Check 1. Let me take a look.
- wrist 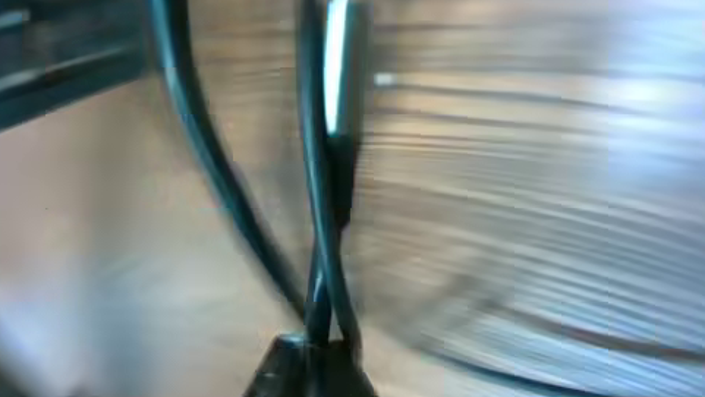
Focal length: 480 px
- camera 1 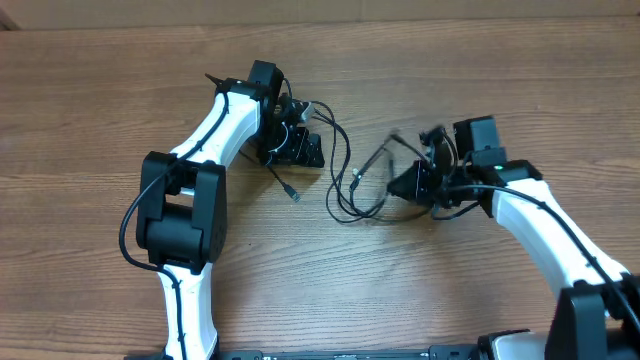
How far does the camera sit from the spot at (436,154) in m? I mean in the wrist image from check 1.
0.190
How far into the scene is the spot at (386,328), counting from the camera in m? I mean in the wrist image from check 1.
0.223
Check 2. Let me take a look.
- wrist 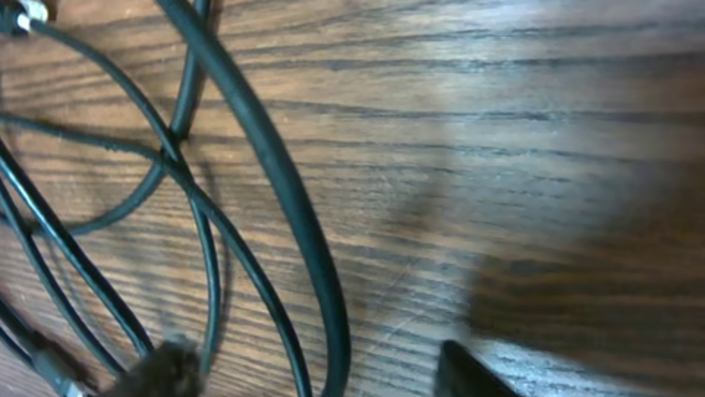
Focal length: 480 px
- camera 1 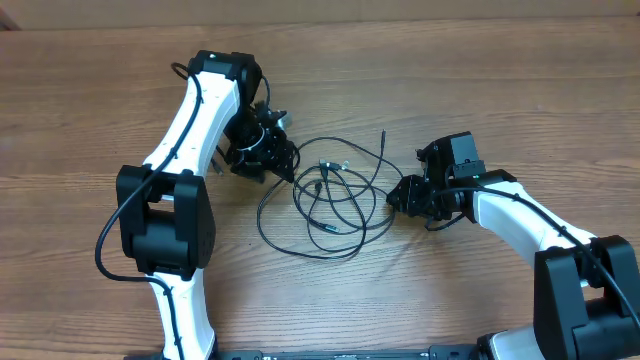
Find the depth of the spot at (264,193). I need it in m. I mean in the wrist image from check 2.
0.123
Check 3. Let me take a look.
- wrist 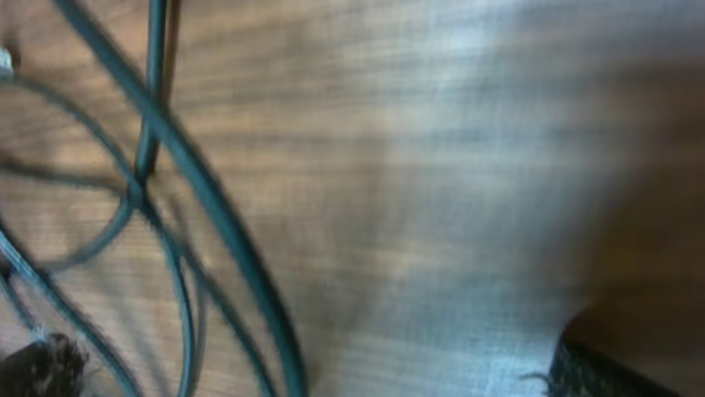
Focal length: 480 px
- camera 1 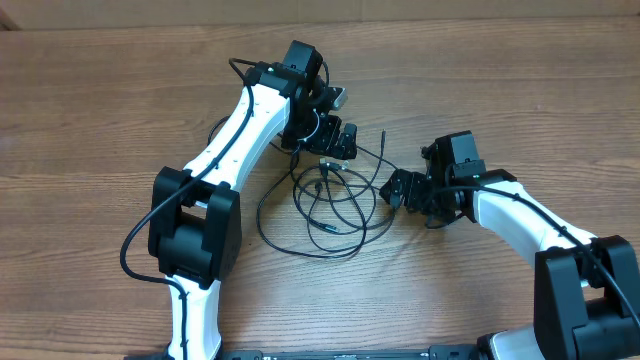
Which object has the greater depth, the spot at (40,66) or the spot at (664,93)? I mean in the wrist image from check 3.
spot at (40,66)
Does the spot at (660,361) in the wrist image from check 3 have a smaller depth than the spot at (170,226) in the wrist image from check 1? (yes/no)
yes
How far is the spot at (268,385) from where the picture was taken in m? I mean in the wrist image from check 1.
0.072
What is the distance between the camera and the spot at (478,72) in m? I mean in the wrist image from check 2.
0.093
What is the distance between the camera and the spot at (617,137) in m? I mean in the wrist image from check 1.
0.148
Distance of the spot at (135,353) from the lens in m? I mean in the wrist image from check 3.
0.157
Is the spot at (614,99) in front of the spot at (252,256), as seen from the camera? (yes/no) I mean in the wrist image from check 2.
yes
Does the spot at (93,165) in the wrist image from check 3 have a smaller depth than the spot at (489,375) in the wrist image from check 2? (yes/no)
no
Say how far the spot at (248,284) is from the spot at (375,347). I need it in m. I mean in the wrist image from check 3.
0.038
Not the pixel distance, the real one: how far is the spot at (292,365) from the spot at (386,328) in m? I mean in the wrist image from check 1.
0.149
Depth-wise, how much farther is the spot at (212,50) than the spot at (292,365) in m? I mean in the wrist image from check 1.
0.197
